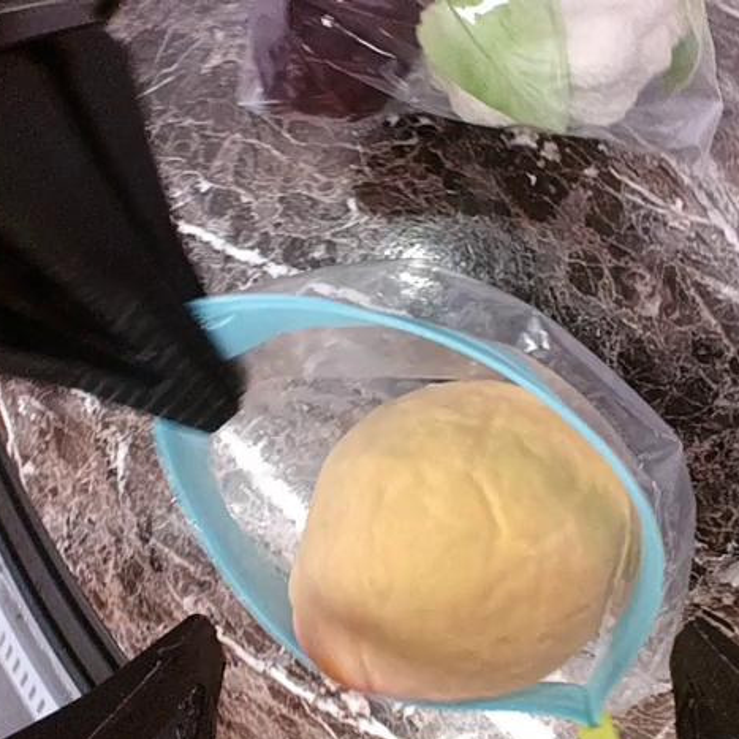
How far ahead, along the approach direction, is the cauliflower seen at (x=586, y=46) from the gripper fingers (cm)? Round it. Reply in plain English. The forward distance from the fingertips along the gripper's axis to the cauliflower seen at (x=586, y=46) is 11 cm.
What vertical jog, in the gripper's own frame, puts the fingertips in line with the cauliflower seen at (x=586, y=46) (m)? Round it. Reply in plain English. The TCP, moving up or down in the gripper's own frame to center on the cauliflower seen at (x=586, y=46), needs to go 0.12 m up.
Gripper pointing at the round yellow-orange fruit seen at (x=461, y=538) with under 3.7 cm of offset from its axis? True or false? true
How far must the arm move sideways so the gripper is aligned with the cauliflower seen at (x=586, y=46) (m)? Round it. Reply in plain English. The lateral offset of the cauliflower seen at (x=586, y=46) from the gripper fingertips is 0.04 m to the right.
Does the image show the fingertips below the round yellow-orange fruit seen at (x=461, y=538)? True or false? True.
